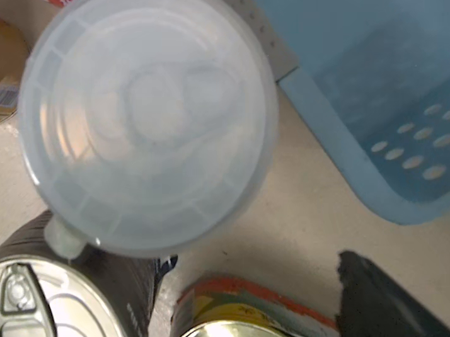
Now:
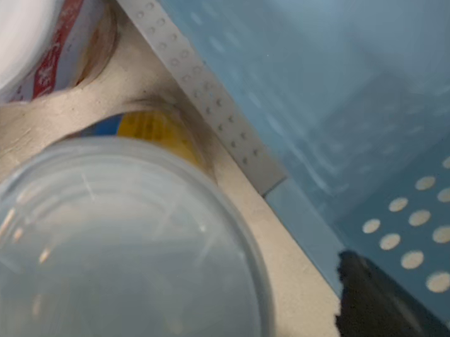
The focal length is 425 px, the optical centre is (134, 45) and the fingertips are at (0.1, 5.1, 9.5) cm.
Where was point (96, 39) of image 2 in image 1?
out of view
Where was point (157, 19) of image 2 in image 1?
out of view
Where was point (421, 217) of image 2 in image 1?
[425, 133]
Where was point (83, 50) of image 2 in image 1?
out of view
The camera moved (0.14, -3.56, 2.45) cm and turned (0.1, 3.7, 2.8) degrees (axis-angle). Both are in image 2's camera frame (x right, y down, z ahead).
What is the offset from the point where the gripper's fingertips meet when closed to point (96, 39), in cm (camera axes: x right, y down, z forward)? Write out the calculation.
Match in image 1: out of view, so can't triangulate
Depth by eye ≈ 18.5 cm
Right of the camera = (x − centre x) × depth ÷ focal length = (96 − 134) × 18.5 ÷ 425 = -1.7 cm
Down from the camera = (y − centre y) × depth ÷ focal length = (39 − 45) × 18.5 ÷ 425 = -0.3 cm
Offset = (right, down, depth) − fingertips = (-1.7, -0.3, 18.5) − (0.1, 5.1, 9.5) = (-1.8, -5.4, 9.0) cm
Would closing now pinch that exact spot? no
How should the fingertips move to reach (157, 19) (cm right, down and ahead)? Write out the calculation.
Match in image 1: out of view, so can't triangulate
Depth by eye ≈ 14.8 cm
Right of the camera = (x − centre x) × depth ÷ focal length = (157 − 134) × 14.8 ÷ 425 = 0.8 cm
Down from the camera = (y − centre y) × depth ÷ focal length = (19 − 45) × 14.8 ÷ 425 = -0.9 cm
Offset = (right, down, depth) − fingertips = (0.8, -0.9, 14.8) − (0.1, 5.1, 9.5) = (0.7, -6.0, 5.3) cm
Would closing now pinch that exact spot? no
